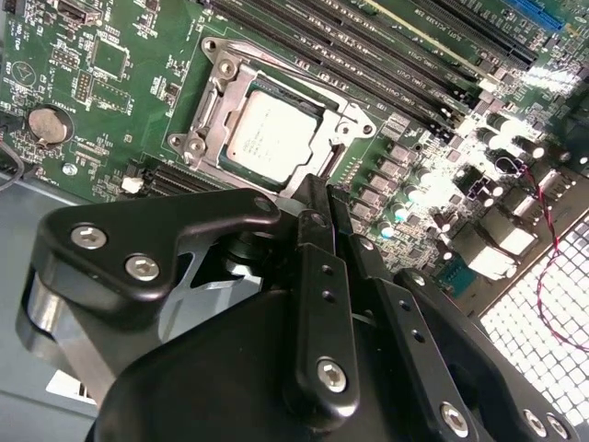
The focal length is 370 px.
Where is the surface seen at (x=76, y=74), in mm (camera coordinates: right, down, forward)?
(-115, -77, 192)

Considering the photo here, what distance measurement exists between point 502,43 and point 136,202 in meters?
0.183

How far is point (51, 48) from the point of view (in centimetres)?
18.6

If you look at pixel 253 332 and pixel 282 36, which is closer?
pixel 253 332

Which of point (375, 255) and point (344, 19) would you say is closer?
point (375, 255)

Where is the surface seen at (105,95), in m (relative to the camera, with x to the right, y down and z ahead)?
(-0.103, -0.068, 0.197)

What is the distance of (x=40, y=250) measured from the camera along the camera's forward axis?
0.228 ft

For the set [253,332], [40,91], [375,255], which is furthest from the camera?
[40,91]

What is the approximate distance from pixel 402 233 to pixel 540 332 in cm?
9.2

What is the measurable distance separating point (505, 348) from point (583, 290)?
0.051 meters

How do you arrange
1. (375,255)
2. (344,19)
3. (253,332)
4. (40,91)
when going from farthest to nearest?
(40,91) → (344,19) → (375,255) → (253,332)

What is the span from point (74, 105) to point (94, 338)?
17.9 centimetres

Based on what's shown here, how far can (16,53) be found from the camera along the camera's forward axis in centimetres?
18.8

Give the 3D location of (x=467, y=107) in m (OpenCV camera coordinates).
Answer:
(0.088, -0.057, 0.184)

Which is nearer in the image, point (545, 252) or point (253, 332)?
point (253, 332)

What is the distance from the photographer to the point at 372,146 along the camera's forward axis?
0.210 m

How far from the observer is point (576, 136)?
0.666ft

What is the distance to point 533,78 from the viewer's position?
19.1cm

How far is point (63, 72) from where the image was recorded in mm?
192

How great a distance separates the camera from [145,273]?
71 mm

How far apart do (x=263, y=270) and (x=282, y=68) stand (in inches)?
4.72

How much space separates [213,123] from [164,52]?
42 mm

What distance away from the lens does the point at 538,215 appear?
214 mm
